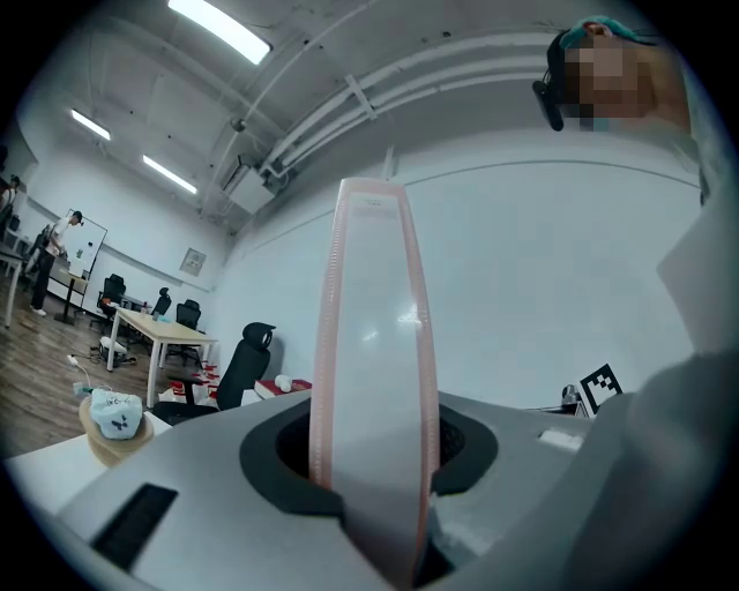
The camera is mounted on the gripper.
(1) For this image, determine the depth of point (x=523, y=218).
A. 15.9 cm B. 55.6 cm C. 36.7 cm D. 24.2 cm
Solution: B
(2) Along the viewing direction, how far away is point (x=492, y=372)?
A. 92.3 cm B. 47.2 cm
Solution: B
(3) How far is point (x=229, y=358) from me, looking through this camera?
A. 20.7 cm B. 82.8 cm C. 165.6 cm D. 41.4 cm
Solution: C
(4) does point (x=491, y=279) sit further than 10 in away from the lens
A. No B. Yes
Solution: B
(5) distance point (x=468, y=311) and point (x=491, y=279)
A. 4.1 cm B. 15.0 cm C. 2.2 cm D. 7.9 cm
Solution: B
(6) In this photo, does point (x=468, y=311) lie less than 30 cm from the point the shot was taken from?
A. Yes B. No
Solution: B
